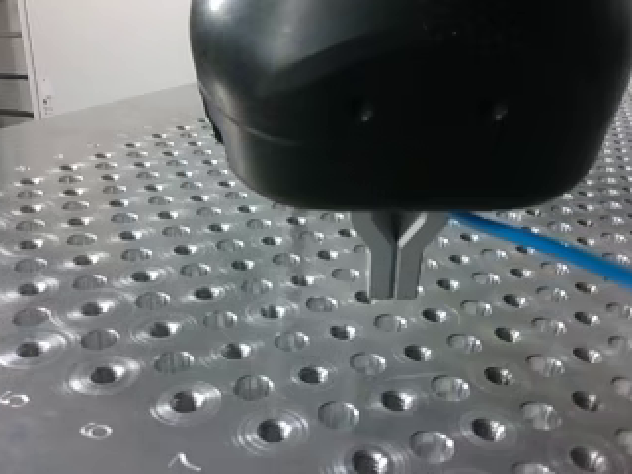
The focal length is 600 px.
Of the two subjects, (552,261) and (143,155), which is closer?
(552,261)

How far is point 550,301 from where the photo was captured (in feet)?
0.581

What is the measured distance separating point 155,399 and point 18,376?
3.0cm

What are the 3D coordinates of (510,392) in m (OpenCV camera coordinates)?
(0.045, 0.036, 0.136)

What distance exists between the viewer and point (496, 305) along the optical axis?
0.172 metres

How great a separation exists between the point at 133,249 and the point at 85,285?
24 millimetres

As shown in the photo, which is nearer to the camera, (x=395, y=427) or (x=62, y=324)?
(x=395, y=427)

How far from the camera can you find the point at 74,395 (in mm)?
126

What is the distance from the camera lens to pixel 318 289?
0.173m

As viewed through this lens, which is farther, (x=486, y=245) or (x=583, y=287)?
(x=486, y=245)

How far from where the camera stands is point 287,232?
0.208 m

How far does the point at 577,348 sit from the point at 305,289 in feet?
0.249

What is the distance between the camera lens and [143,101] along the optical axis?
362mm

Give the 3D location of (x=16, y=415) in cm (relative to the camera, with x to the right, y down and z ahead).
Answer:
(-5.8, 3.5, 12.0)

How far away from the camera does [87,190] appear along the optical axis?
0.229 meters

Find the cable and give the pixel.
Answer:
(617, 277)

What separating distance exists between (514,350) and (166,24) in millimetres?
1343

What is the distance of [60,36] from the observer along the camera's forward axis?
4.818ft
